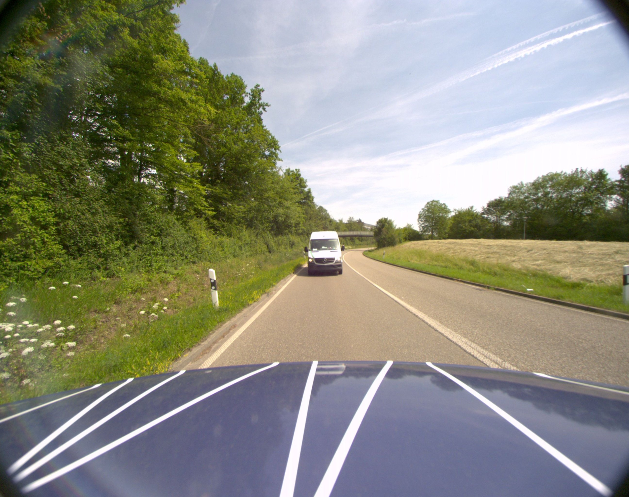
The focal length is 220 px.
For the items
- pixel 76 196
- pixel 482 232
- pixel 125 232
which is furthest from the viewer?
pixel 482 232

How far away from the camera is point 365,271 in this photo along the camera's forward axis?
47.8 ft

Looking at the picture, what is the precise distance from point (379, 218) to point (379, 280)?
175 feet

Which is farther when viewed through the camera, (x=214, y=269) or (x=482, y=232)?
(x=482, y=232)

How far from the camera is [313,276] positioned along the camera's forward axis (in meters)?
12.9

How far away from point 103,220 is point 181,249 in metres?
3.15

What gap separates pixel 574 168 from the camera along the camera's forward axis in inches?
1328

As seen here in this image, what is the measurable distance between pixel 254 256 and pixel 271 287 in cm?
914

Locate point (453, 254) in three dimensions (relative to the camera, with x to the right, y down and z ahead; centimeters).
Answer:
(1196, 32, 1919)

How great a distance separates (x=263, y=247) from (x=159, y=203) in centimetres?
1149

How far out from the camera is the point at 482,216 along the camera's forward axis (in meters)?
51.1

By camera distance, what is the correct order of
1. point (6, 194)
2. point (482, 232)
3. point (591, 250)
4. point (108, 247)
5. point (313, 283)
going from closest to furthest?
point (6, 194), point (108, 247), point (313, 283), point (591, 250), point (482, 232)

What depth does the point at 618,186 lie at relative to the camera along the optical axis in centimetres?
2876

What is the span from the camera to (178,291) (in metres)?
7.04

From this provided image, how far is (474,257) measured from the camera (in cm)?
1598

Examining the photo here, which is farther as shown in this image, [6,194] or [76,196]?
[76,196]

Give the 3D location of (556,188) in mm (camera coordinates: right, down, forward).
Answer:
(37579, -9814, 34522)

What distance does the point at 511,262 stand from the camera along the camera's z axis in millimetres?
10928

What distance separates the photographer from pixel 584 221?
3385 cm

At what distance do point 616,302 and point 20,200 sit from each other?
43.9 ft

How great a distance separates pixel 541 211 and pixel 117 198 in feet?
202

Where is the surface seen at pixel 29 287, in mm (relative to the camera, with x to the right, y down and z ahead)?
(-5753, 730, 4442)

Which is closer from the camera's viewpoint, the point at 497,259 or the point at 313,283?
the point at 313,283
